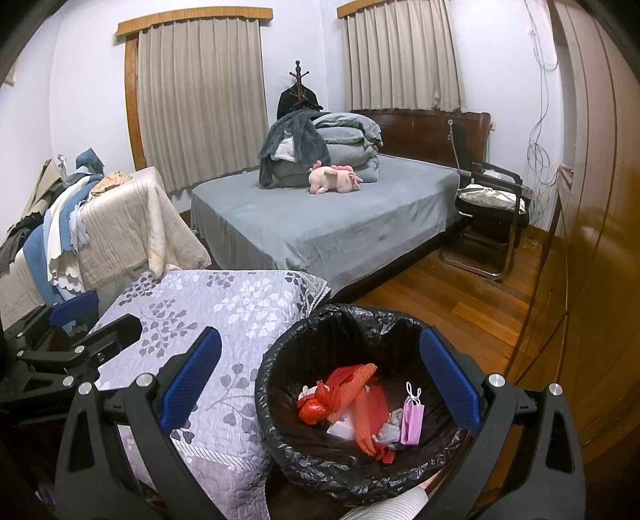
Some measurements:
The real-world distance between the leaf-print quilt at pixel (224,320) and the bin at pixel (360,404) is approximately 12.9 inches.
Comparing the wood floor at pixel (452,304) and the leaf-print quilt at pixel (224,320), the smaller distance from the camera belongs to the leaf-print quilt.
The grey bed at pixel (328,224) is at a depth of 39.2 inches.
Looking through the camera, the small pink bag at pixel (412,418) is about 12.6 inches away.
The range from the camera to the pink plush at pixel (336,180) is 52.4 inches.
Between the bin at pixel (360,404) and the chair at pixel (492,208), the one that comes first in depth is the bin.
Looking through the camera, the spot at pixel (397,314) is about 17.5 inches away.
